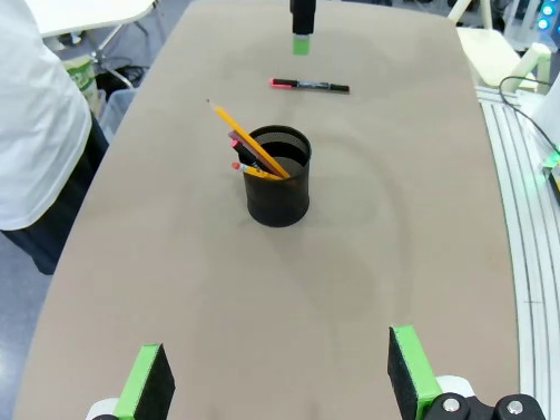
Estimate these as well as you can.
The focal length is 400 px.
the spot at pixel (87, 69) depth from viewpoint:
1.768 m
camera range gap the spot at pixel (124, 40) over the spot at pixel (312, 205):
2.025 m
the spot at pixel (111, 178) depth estimate:
0.570 m
